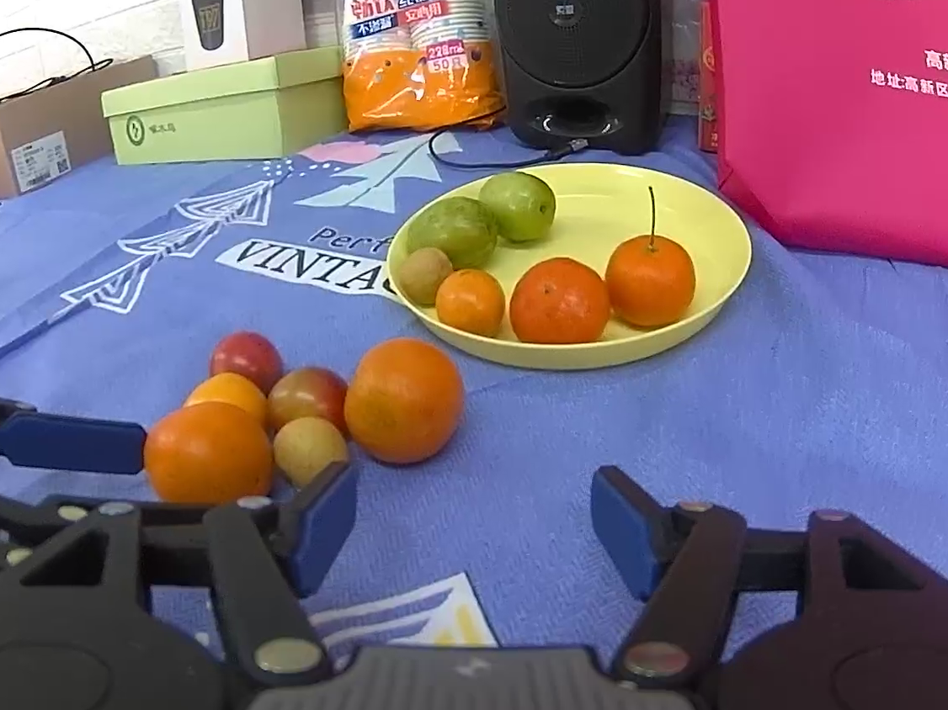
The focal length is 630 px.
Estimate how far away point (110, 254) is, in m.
0.404
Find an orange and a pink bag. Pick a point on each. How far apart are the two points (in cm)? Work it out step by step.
Orange: pixel (405, 393), depth ≈ 20.2 cm
Pink bag: pixel (924, 74), depth ≈ 26.6 cm
Offset across the image ≈ 32.5 cm
Depth offset = 26.6 - 20.2 = 6.4 cm
Straight-line distance = sqrt(offset across the image^2 + depth offset^2) = sqrt(32.5^2 + 6.4^2) = 33.1 cm
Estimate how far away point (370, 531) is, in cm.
18.9
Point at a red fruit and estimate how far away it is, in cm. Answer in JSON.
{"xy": [246, 355], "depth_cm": 24.9}
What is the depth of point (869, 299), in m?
0.263
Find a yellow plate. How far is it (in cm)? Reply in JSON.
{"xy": [601, 199], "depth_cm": 37.7}
